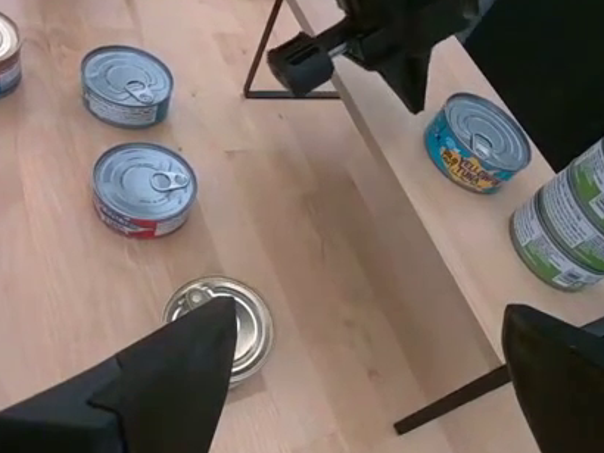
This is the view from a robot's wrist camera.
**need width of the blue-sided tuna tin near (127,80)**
81 millimeters.

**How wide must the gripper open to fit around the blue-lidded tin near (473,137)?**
77 millimeters.

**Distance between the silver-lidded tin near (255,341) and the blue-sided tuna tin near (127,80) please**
295 millimeters.

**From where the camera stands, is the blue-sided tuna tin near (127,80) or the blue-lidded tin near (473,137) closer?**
The blue-lidded tin.

